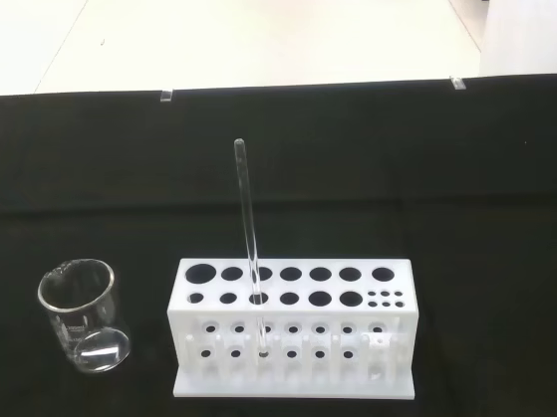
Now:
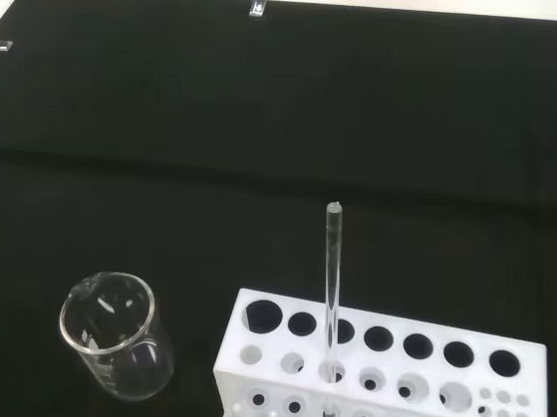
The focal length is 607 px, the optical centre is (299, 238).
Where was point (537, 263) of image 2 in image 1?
[408, 235]
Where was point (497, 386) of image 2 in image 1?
[379, 288]
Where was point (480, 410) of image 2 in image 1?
[369, 304]
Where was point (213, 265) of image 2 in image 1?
[155, 271]
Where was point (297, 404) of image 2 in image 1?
[237, 352]
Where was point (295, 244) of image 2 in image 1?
[220, 248]
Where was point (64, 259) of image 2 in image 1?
[26, 284]
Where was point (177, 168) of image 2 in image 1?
[115, 210]
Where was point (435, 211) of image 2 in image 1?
[328, 212]
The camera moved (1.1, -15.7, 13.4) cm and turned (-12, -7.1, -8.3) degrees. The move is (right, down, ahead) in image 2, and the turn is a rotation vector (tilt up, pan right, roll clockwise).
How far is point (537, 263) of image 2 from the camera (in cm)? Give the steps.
Same point in image 1: (408, 235)
Lens distortion: small
Corrected for the turn = (408, 235) rotated by (12, 7.1, 8.3) degrees = (500, 127)
Parallax in y = 127 - 263 = -136 px
Pixels from centre = 127 - 238 = -111 px
Depth = (focal length * move down - pixels from centre * move ahead) / parallax = (607 * (-15.7) - (-111) * 13.4) / (-136) = (-9529.9 - (-1487.4)) / (-136) = -8042.5 / (-136) = 59.1 cm
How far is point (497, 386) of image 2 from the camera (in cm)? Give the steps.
Same point in image 1: (379, 288)
Lens distortion: small
Corrected for the turn = (379, 288) rotated by (12, 7.1, 8.3) degrees = (459, 177)
Parallax in y = 177 - 386 = -209 px
Pixels from centre = 177 - 238 = -61 px
Depth = (focal length * move down - pixels from centre * move ahead) / parallax = (607 * (-15.7) - (-61) * 13.4) / (-209) = (-9529.9 - (-817.4)) / (-209) = -8712.5 / (-209) = 41.7 cm
